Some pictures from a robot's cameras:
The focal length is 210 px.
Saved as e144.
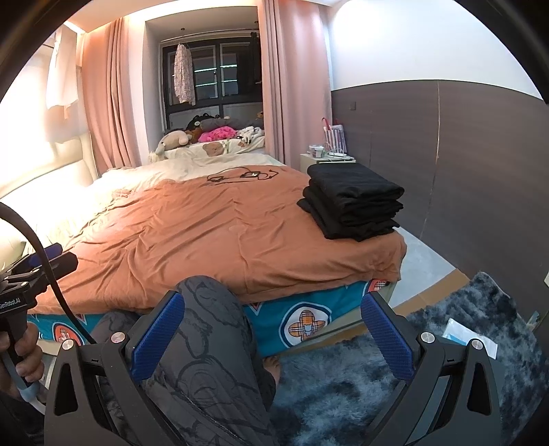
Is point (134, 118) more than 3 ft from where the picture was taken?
Yes.
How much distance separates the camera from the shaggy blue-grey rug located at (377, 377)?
Roughly 1.7 ft from the viewpoint.
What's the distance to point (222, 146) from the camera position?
Approximately 5.2 ft.
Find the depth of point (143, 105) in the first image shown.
Close to 4.1 ft.
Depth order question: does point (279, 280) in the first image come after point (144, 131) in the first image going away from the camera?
No.
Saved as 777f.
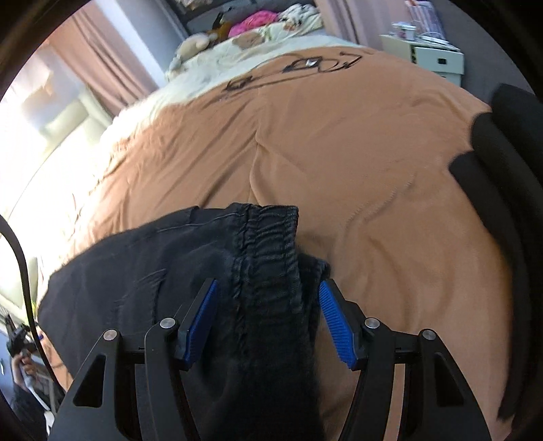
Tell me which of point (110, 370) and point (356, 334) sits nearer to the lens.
Point (110, 370) is closer.
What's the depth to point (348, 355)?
That's 0.2 ft.
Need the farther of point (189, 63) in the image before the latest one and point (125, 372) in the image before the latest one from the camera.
My answer is point (189, 63) in the image before the latest one.
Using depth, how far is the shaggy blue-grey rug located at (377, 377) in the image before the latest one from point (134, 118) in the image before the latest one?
Somewhere around 6.9 ft.
